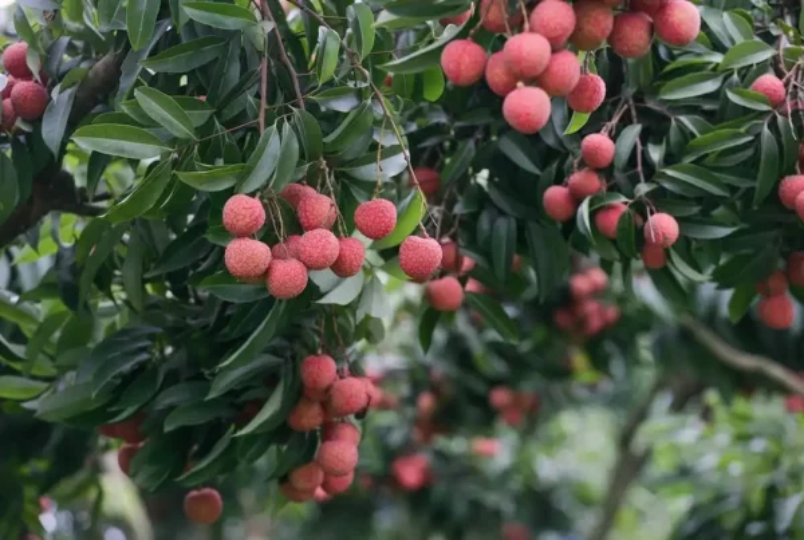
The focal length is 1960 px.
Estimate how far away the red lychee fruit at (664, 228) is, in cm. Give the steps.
Opposite edges: (661, 212), (662, 247)
True size ≈ 3.1 cm
Apparent size = √((662 − 661)² + (247 − 212)²) = 35 px
Depth = focal length × true size ÷ apparent size = 1960 × 3.1 ÷ 35 = 173.6 cm
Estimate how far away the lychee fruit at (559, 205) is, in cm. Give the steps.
Opposite edges: (559, 185), (559, 222)
True size ≈ 3.3 cm
Apparent size = 222 − 185 = 37 px
Depth = focal length × true size ÷ apparent size = 1960 × 3.3 ÷ 37 = 174.8 cm
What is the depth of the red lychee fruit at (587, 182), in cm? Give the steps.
Opposite edges: (570, 191), (598, 175)
True size ≈ 2.9 cm
Apparent size = √((598 − 570)² + (191 − 175)²) = 32 px
Depth = focal length × true size ÷ apparent size = 1960 × 2.9 ÷ 32 = 177.6 cm
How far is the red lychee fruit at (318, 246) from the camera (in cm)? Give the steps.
Opposite edges: (297, 249), (339, 249)
True size ≈ 3.2 cm
Apparent size = 339 − 297 = 42 px
Depth = focal length × true size ÷ apparent size = 1960 × 3.2 ÷ 42 = 149.3 cm
